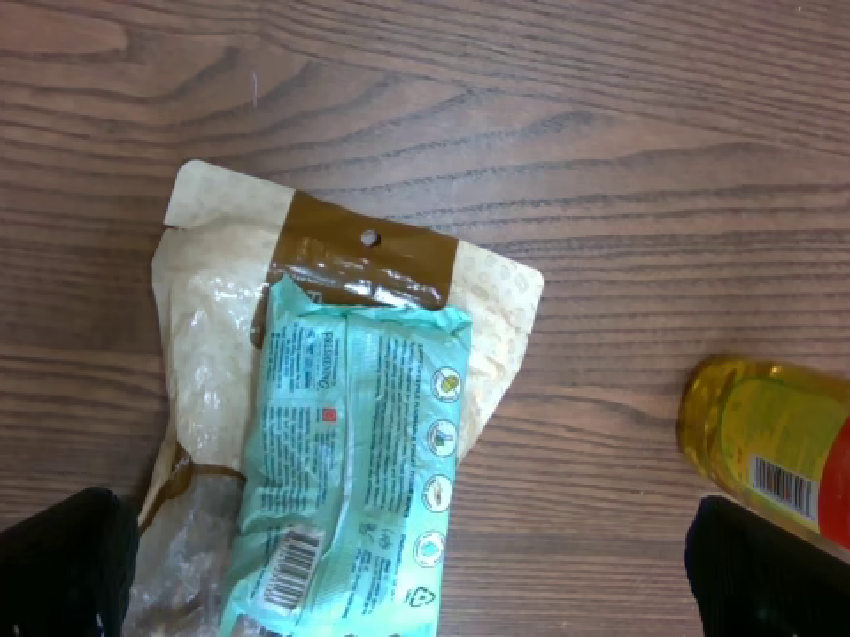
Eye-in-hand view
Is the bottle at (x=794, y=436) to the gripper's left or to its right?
Right.
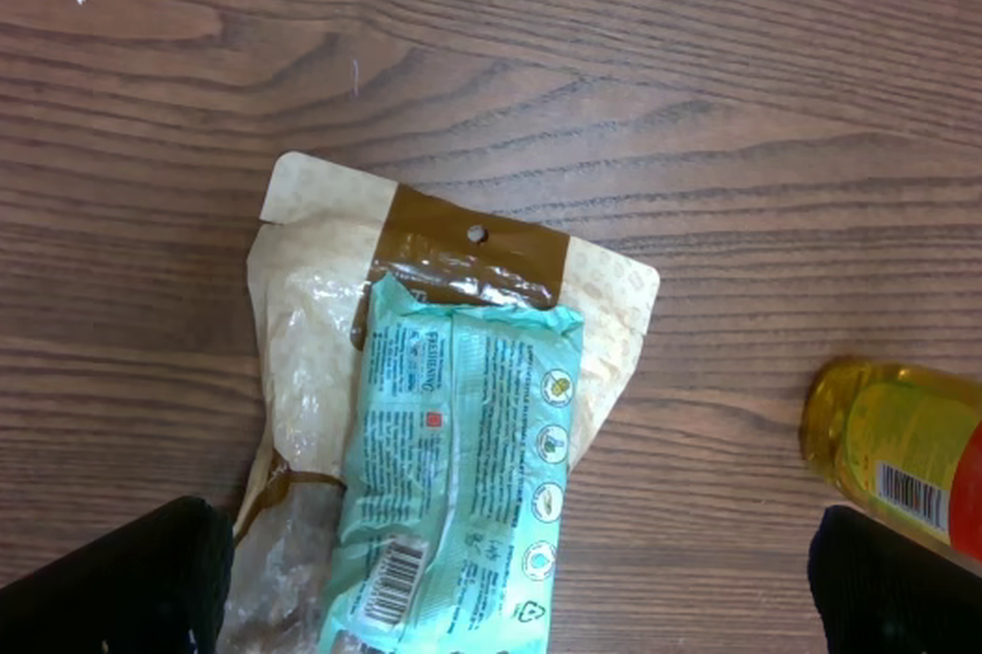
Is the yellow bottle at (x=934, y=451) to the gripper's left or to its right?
Right.
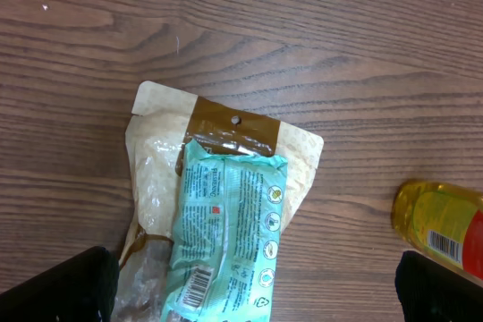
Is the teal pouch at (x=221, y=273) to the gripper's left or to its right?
Left.
